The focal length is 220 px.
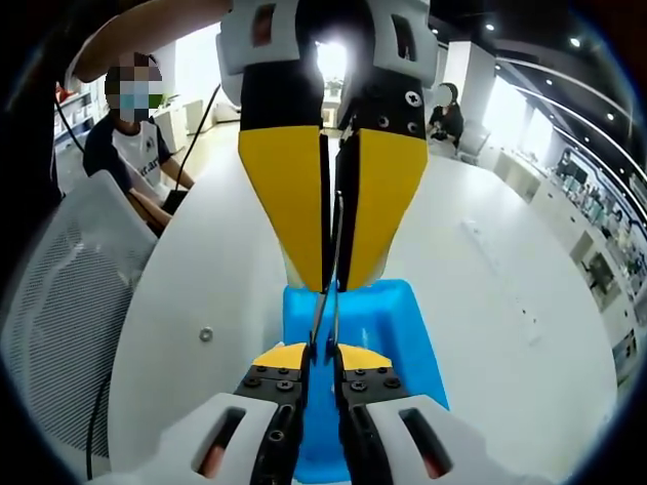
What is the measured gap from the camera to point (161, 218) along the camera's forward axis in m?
0.53

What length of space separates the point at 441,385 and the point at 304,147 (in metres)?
0.18

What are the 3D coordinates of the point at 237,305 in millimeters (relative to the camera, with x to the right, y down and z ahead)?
(-96, 69, 221)

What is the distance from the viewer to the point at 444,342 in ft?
0.67

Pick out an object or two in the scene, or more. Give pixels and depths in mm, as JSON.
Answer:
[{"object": "washer", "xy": [205, 333], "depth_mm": 189}, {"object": "container", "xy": [379, 325], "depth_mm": 216}]

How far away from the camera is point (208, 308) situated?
212mm

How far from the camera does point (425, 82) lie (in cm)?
4.9

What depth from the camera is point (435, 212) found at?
1.332 ft

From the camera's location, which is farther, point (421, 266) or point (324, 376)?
point (421, 266)

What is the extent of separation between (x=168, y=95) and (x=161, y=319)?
14.099 feet

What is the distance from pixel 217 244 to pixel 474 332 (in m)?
0.37

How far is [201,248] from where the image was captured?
276mm

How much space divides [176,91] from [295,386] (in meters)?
4.65

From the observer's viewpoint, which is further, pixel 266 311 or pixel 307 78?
pixel 266 311

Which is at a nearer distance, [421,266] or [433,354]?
[433,354]

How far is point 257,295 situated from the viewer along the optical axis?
0.766 feet

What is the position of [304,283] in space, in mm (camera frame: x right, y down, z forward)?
(-6, 12, 62)

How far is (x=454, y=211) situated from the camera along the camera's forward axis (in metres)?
0.42
